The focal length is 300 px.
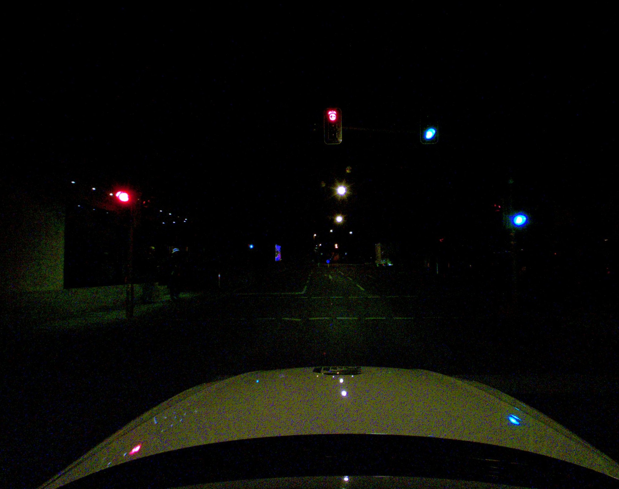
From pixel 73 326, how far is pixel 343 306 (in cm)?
658

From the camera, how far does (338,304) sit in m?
9.36

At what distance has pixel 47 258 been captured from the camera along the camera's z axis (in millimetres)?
7467

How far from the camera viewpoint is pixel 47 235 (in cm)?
747

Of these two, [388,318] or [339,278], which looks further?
[339,278]

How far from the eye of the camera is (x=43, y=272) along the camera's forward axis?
7354 millimetres

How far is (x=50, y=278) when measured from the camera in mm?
7523

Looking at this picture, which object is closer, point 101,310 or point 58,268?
point 58,268

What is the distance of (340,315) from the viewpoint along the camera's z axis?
754cm

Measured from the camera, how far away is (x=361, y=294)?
11.8 m

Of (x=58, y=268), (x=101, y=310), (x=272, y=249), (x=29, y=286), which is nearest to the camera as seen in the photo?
(x=29, y=286)

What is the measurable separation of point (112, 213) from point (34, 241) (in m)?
2.45

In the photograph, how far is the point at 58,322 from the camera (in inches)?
282

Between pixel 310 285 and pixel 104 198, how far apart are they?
9680mm

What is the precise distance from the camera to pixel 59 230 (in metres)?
7.78

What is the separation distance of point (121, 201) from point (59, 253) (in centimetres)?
203

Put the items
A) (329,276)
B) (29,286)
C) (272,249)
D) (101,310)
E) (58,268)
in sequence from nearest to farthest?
1. (29,286)
2. (58,268)
3. (101,310)
4. (329,276)
5. (272,249)

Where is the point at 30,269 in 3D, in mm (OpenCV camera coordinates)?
(-6114, 556, 7056)

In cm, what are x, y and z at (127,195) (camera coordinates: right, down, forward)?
(-449, -119, 783)

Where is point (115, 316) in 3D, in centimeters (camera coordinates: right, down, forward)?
(-494, 183, 799)

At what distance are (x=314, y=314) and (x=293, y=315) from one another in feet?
1.81

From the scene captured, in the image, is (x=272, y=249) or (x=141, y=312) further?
(x=272, y=249)

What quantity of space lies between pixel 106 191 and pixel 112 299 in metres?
3.35
